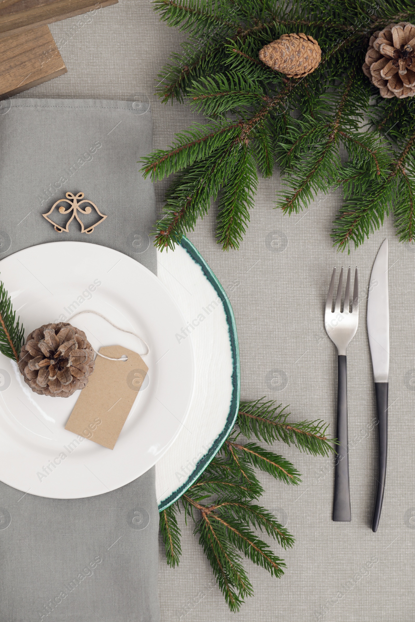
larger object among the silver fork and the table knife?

The table knife.

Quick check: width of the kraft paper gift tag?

1.5 inches.

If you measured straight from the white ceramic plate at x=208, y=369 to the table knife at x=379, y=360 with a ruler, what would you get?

5.8 inches.

